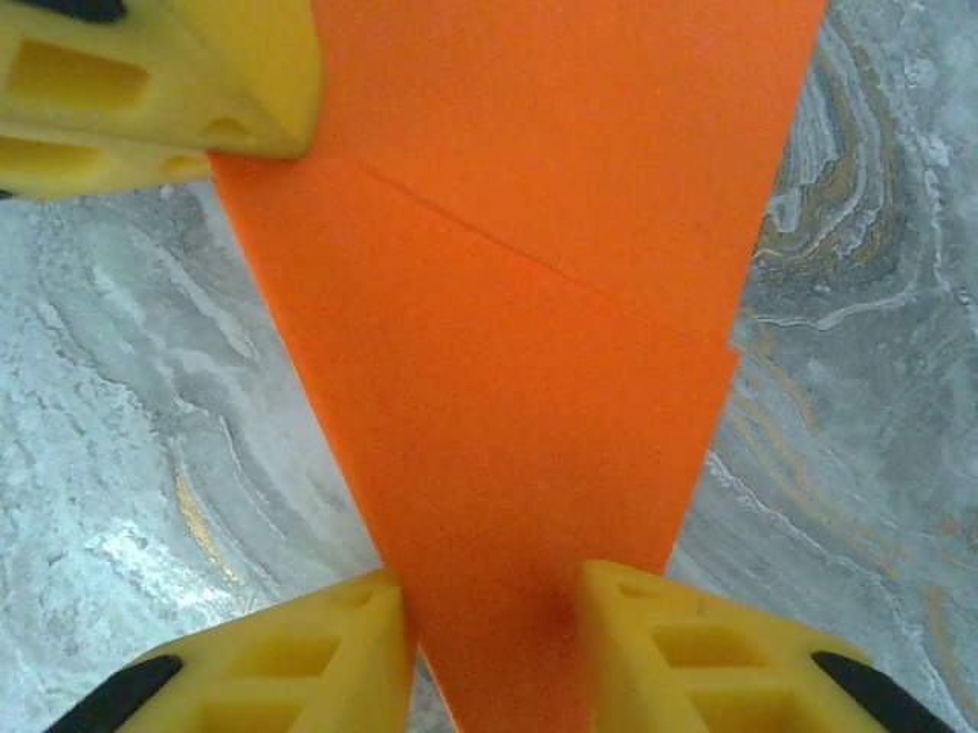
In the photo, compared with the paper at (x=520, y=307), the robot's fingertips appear lower.
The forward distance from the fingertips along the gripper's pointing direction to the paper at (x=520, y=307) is 2.6 cm.
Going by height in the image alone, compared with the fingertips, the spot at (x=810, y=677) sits lower.
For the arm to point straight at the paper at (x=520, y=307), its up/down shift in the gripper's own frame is 3.8 cm up.
